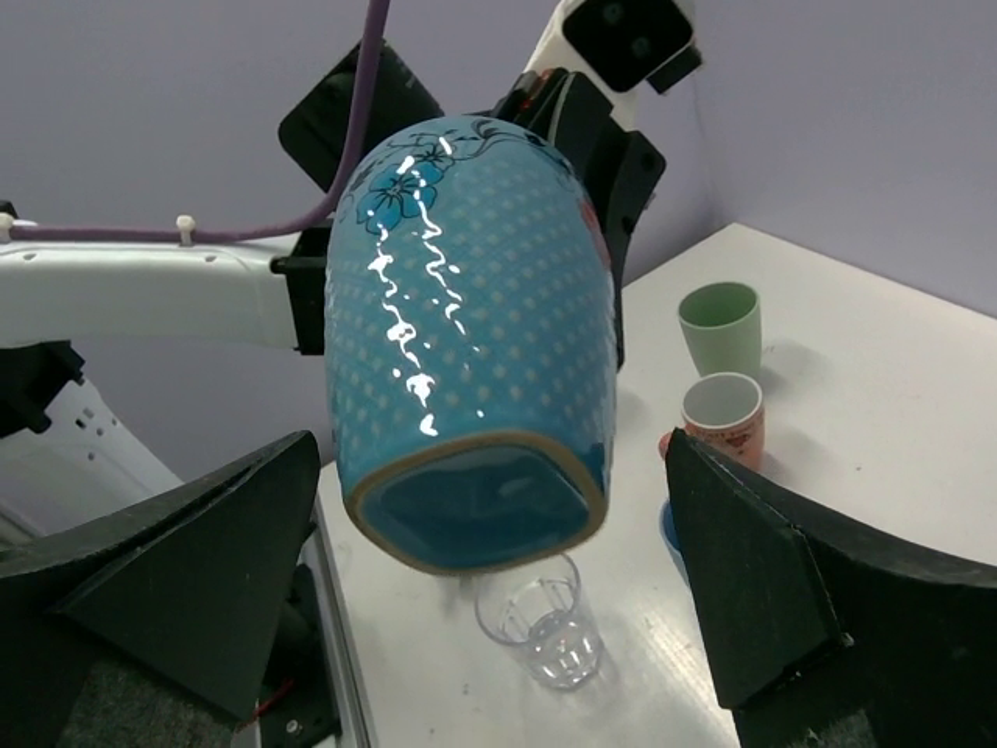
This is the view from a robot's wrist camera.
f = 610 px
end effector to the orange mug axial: 24.9 centimetres
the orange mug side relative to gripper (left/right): right
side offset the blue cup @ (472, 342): left by 0.2 centimetres
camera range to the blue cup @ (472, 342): 12.1 centimetres
